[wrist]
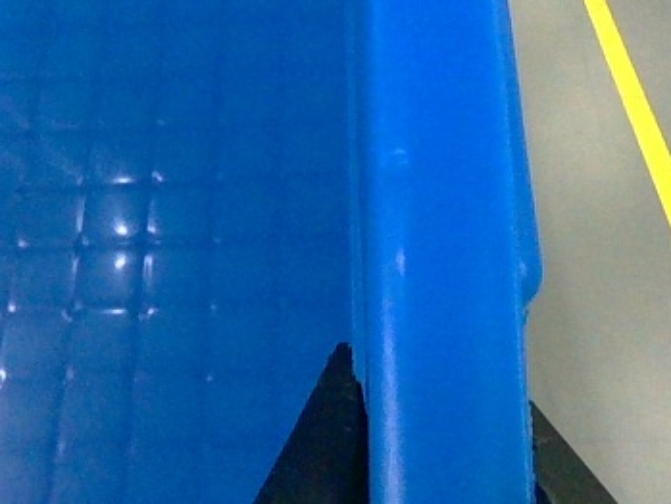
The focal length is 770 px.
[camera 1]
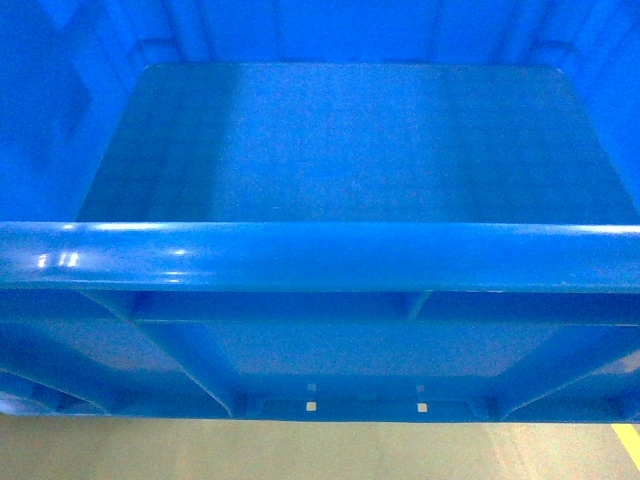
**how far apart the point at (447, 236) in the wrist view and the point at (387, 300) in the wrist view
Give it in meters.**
It's about 0.009 m.

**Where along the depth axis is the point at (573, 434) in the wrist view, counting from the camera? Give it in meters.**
Looks like 1.049 m.

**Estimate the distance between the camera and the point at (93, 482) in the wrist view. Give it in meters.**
The depth is 0.227 m.

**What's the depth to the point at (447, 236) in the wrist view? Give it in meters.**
0.078 m from the camera.

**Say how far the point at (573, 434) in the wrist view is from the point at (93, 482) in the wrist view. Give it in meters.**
I get 0.928 m.

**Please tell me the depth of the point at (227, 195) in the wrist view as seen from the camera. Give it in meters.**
I'd estimate 0.251 m.

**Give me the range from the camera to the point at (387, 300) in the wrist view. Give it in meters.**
Maybe 0.077 m.

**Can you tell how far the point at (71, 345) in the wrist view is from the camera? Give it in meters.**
The point at (71, 345) in the wrist view sits about 0.238 m away.

